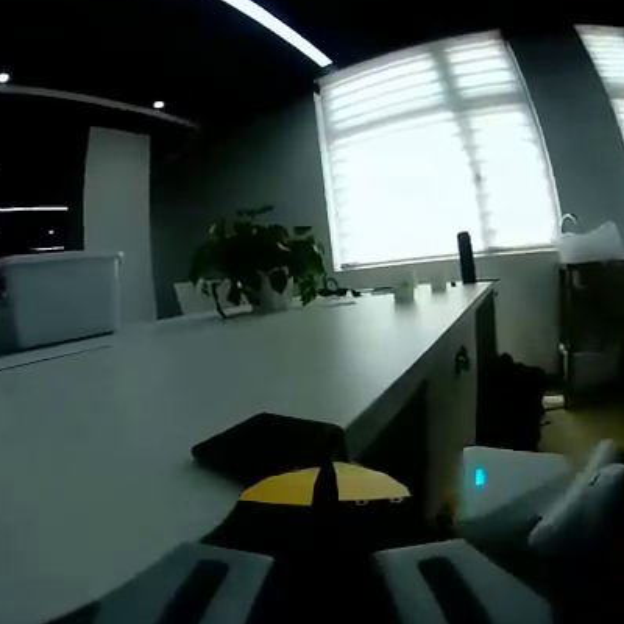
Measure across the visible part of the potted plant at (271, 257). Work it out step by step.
True span ≈ 41.2 cm
Edges: (191, 270), (322, 250)
Span in the image = sqrt((322 - 191)^2 + (270 - 250)^2) = 133 px
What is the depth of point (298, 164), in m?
2.70
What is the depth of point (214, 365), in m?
0.32
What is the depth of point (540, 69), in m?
1.54
